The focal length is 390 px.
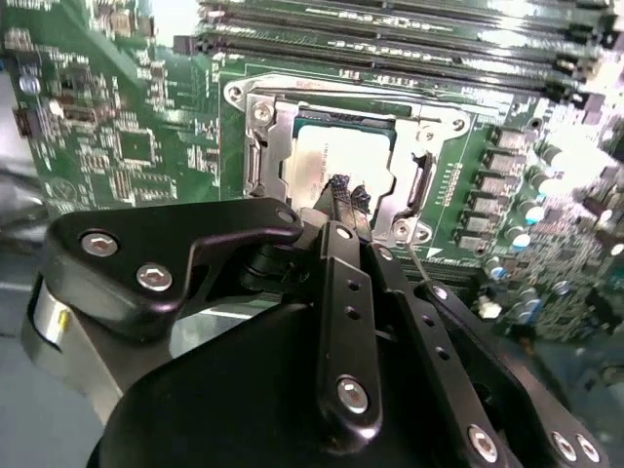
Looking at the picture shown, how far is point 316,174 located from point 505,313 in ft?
0.45

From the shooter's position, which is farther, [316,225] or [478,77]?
[478,77]

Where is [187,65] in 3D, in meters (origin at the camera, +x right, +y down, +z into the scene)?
(-0.050, -0.067, 0.155)

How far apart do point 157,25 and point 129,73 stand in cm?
2.4

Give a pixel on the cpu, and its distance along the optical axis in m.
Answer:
(322, 157), 0.165 m

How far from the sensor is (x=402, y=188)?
171 millimetres

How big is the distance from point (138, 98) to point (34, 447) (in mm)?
146

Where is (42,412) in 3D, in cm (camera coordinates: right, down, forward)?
(-11.3, 7.6, 16.1)

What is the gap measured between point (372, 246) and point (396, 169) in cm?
5.3

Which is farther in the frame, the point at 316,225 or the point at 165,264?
the point at 316,225

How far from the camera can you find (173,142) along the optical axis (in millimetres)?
174

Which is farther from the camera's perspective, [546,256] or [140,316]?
[546,256]

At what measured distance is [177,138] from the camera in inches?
6.79

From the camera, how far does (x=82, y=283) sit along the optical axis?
6.6 centimetres

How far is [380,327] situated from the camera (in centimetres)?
10.1

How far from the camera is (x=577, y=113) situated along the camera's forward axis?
157 millimetres

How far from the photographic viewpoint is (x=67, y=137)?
0.575 feet

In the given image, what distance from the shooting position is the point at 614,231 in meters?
0.18
